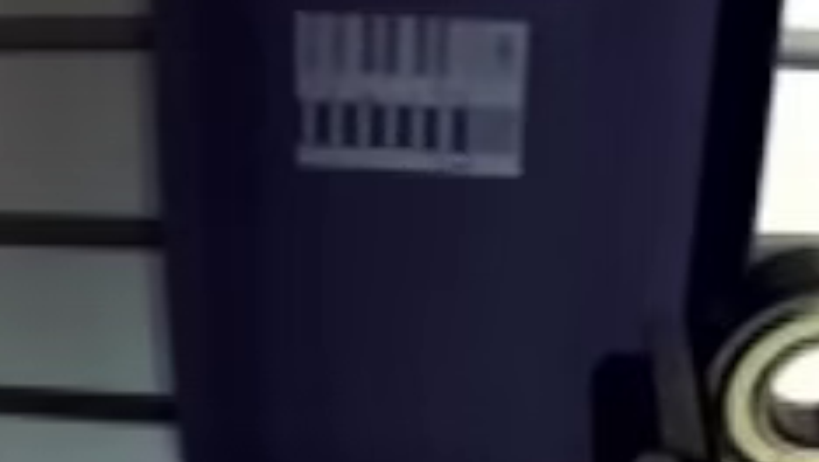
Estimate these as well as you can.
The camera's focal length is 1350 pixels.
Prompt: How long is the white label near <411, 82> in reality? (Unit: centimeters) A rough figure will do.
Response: Roughly 5 centimeters

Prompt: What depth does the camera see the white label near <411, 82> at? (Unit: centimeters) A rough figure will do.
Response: Roughly 29 centimeters

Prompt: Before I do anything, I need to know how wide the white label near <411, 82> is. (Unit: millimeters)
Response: Roughly 35 millimeters

